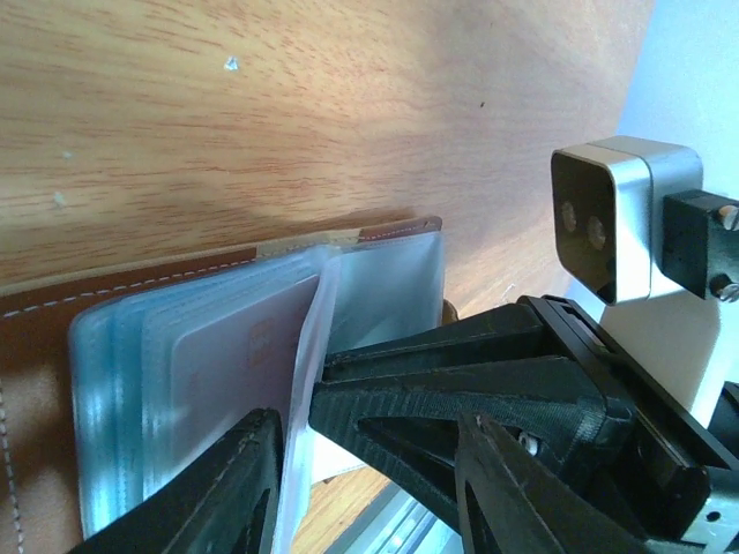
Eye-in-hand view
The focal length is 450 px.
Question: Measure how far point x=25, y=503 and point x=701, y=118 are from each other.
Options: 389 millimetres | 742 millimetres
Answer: 742 millimetres

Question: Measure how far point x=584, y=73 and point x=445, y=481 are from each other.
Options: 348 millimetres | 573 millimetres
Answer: 348 millimetres

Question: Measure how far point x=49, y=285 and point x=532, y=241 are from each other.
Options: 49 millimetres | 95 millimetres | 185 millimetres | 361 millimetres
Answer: 361 millimetres

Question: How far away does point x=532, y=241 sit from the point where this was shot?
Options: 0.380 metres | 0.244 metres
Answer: 0.380 metres

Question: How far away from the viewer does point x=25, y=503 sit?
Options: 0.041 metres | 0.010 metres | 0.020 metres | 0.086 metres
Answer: 0.086 metres

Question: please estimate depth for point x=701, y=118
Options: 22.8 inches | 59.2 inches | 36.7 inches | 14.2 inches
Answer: 22.8 inches

